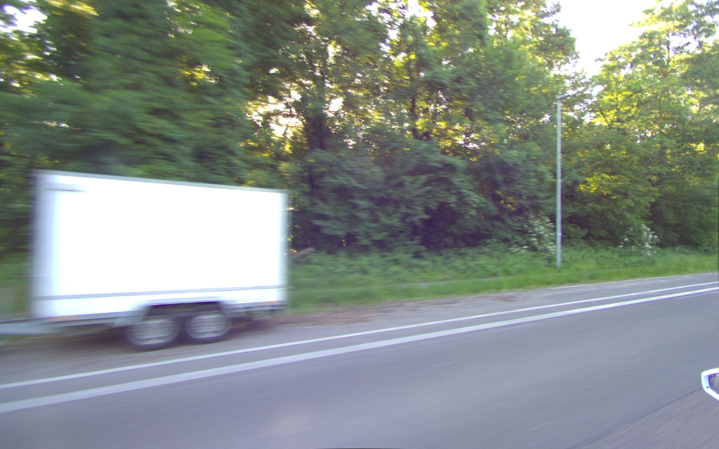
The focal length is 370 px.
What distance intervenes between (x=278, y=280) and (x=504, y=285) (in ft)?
26.3

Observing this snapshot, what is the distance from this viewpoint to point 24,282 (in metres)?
9.38

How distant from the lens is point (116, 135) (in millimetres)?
8858

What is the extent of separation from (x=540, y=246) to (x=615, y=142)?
30.3 ft

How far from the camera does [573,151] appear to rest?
23911mm

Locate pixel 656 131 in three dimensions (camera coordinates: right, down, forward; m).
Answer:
(19.34, -6.06, 24.26)

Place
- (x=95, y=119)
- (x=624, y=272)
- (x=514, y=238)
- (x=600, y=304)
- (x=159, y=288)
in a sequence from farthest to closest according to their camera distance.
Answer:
(x=514, y=238), (x=624, y=272), (x=95, y=119), (x=600, y=304), (x=159, y=288)

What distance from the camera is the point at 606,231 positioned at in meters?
24.9

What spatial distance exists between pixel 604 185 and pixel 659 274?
927cm

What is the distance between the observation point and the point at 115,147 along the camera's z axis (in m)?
9.41

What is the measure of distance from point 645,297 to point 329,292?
25.3 ft

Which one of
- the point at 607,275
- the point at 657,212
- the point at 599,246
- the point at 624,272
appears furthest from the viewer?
the point at 657,212

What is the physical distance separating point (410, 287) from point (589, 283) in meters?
6.53

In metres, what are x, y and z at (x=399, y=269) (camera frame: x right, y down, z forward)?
(1.46, 1.58, 14.50)

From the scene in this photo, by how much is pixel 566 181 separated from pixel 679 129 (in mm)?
10754

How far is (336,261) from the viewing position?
13.8 meters

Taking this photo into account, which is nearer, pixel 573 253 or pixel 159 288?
pixel 159 288

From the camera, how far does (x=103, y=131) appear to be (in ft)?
28.7

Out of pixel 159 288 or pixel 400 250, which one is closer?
pixel 159 288

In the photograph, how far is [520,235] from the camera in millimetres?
19973

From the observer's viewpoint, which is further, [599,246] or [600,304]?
[599,246]

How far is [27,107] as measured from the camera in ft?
28.9

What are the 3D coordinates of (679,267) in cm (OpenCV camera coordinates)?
(1503, 182, 1750)
